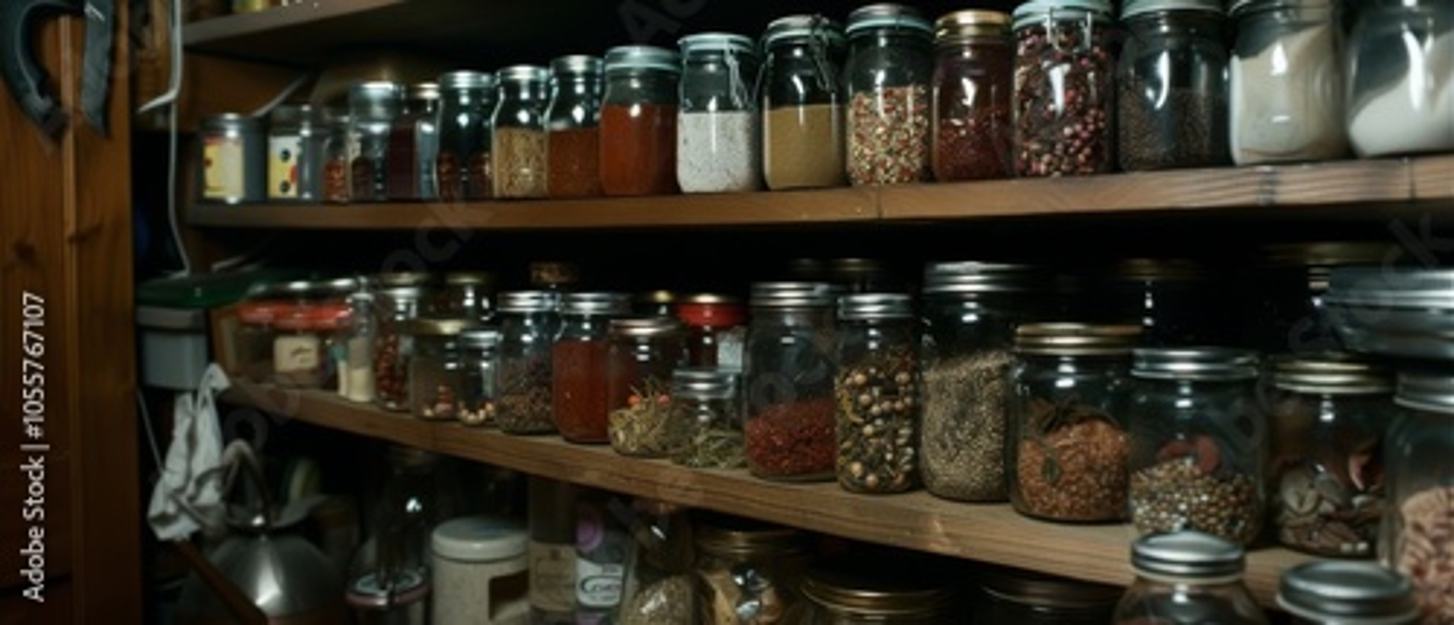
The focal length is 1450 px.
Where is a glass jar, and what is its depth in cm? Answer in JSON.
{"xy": [1327, 452], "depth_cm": 94.6}
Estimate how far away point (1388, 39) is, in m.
0.87
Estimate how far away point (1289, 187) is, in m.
0.89
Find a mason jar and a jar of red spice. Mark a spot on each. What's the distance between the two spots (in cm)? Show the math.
Mason jar: pixel (1071, 420), depth ~ 102.0 cm
Jar of red spice: pixel (789, 382), depth ~ 117.5 cm
Difference across the image ~ 19.3 cm
Depth difference = 117.5 - 102.0 = 15.5 cm
Distance = sqrt(difference across the image**2 + depth difference**2) = sqrt(19.3**2 + 15.5**2) = 24.8 cm
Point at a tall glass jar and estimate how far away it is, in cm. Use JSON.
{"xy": [876, 393], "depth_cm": 111.1}
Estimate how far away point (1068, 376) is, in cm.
102.4
